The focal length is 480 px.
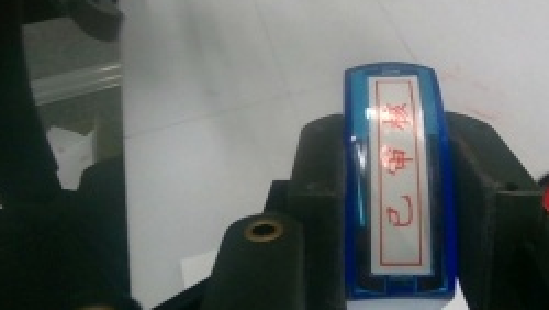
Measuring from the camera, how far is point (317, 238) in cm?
7.5

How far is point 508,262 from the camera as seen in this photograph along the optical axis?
71 millimetres

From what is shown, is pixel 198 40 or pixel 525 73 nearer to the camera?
pixel 525 73

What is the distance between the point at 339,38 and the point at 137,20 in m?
0.161

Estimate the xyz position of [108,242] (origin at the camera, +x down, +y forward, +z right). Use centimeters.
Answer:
(5.8, 34.1, -10.8)

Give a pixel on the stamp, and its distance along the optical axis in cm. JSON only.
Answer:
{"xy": [396, 183], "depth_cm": 8.1}

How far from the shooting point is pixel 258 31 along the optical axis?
0.363 meters

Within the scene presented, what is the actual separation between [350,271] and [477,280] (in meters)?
0.021

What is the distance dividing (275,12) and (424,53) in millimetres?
123

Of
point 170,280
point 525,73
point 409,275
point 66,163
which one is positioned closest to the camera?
point 409,275

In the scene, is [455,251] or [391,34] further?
[391,34]

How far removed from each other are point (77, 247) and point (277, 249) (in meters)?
0.310

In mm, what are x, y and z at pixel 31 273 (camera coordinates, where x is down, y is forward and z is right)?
(69, 308, -139)

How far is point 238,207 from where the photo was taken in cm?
27.5

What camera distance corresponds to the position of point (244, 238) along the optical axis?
0.231 ft

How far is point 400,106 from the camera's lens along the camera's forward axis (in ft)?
0.280

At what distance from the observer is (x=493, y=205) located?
0.069 m

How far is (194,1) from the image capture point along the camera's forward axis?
0.397 meters
